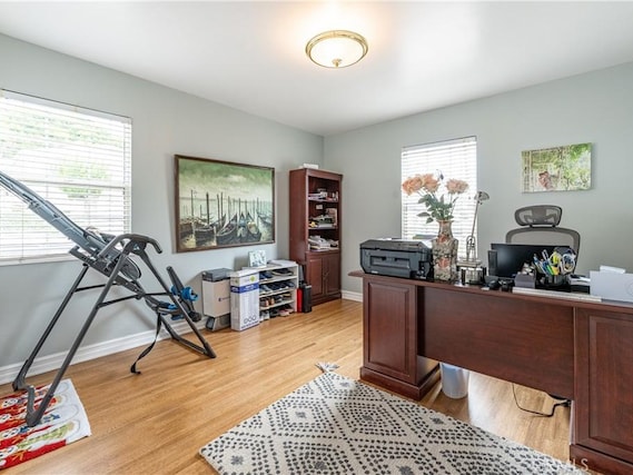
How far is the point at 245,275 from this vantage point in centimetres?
370

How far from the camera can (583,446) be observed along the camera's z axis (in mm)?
1619

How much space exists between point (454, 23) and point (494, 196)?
82.7 inches

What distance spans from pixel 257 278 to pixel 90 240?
187 cm

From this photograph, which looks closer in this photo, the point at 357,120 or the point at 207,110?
the point at 207,110

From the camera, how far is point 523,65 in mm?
2981

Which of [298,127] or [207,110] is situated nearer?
[207,110]

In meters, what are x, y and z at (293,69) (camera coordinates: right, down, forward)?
(-0.23, -1.62, 2.99)

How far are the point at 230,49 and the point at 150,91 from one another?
121 centimetres

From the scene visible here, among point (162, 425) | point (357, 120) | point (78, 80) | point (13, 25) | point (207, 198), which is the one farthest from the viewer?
point (357, 120)

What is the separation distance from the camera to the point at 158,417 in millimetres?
2012

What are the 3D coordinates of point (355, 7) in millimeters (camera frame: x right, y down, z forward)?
(264, -1570, 2118)

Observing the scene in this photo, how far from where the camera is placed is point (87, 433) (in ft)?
6.05

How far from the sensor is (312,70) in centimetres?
302

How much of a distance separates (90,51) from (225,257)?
2.42 metres

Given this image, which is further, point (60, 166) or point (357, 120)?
point (357, 120)

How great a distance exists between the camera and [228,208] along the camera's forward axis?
393 cm

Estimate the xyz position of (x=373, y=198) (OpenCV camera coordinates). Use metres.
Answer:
(0.88, -0.61, 4.84)

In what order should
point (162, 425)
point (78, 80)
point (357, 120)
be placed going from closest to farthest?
point (162, 425), point (78, 80), point (357, 120)

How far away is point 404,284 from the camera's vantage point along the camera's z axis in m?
2.24

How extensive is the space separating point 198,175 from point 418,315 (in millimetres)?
2841

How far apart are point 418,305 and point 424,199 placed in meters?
0.77

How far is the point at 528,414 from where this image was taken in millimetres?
2074
